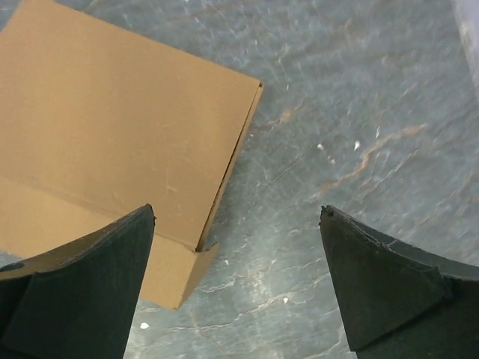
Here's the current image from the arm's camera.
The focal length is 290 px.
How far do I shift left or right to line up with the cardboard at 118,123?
Left by 11.0 cm.
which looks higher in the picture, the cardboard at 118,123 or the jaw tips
The cardboard at 118,123.
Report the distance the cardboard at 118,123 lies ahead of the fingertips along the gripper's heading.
13.1 cm.
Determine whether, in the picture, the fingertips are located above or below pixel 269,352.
Above.
